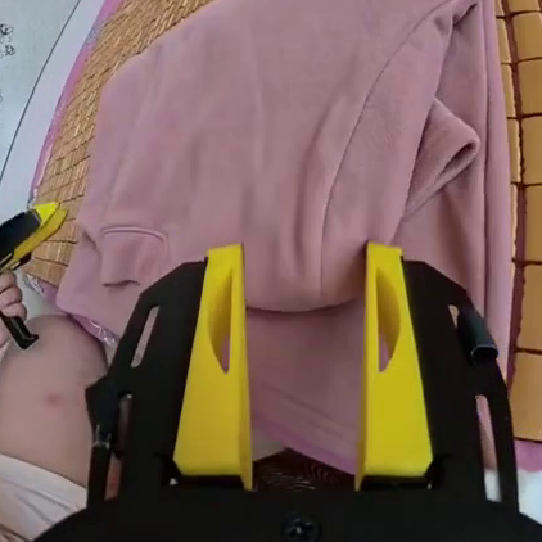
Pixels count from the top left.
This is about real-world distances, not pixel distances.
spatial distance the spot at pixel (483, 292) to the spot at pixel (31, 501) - 0.370 m
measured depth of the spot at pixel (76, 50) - 0.856 m
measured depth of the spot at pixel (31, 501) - 0.241 m
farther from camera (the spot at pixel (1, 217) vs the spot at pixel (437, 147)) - the spot at pixel (1, 217)
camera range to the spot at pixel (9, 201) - 0.803 m
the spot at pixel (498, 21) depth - 0.142 m
